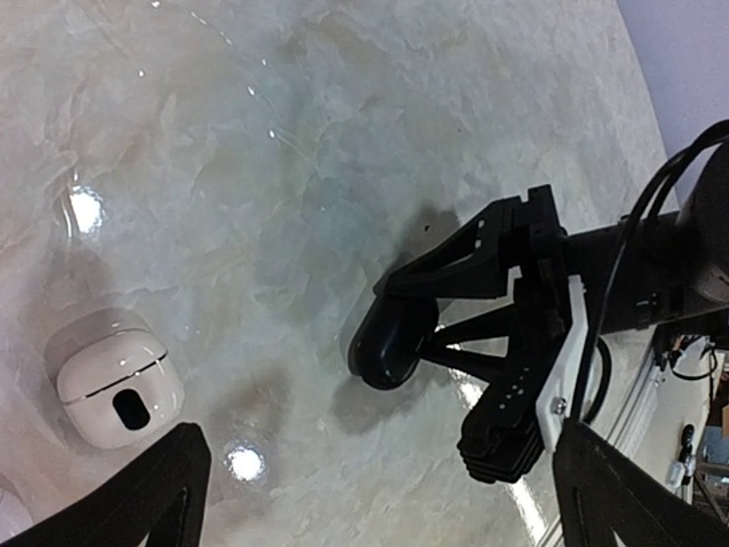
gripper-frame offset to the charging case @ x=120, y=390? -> Left 10 cm / down 4 cm / forward 5 cm.
